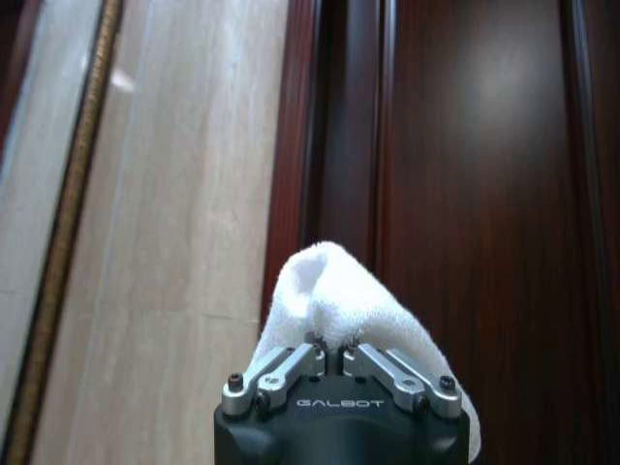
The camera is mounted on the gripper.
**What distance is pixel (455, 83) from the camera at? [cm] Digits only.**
66.0

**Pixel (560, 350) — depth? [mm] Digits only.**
540

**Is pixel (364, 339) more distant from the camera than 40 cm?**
No.

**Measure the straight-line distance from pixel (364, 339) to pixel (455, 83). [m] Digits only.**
0.622

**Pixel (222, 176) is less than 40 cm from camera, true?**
No.

